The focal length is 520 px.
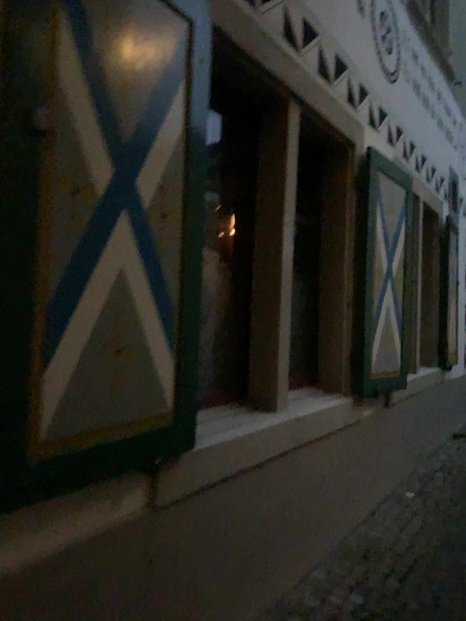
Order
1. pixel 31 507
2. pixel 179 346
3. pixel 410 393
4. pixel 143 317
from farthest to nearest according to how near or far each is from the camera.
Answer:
1. pixel 410 393
2. pixel 179 346
3. pixel 143 317
4. pixel 31 507

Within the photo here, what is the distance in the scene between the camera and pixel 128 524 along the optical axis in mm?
1583

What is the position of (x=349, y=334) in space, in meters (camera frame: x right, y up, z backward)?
(0.71, -0.19, -3.13)

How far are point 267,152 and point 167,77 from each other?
3.20 feet

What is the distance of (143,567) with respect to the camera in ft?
5.36

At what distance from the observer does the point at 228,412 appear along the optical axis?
7.68 feet

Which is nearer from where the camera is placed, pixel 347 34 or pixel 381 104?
pixel 347 34

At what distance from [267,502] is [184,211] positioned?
1.35m

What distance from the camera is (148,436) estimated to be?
1.56m

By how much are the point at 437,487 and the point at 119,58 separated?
3717 mm

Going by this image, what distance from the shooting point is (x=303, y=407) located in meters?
2.67

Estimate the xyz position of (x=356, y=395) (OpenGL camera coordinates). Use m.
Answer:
(0.77, -0.56, -3.17)

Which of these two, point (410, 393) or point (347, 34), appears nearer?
point (347, 34)

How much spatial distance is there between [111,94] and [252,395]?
1.53 m

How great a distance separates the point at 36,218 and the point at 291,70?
1.73 metres

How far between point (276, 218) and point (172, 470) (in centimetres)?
129

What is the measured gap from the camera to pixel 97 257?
1.38 meters

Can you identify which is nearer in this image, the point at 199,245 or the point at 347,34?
the point at 199,245

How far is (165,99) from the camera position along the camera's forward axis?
1601 millimetres

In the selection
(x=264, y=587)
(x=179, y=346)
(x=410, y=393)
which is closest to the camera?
(x=179, y=346)

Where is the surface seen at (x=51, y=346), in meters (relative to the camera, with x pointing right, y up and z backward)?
(-0.44, -0.11, -1.26)

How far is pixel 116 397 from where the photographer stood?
1457 millimetres

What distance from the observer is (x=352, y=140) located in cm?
316
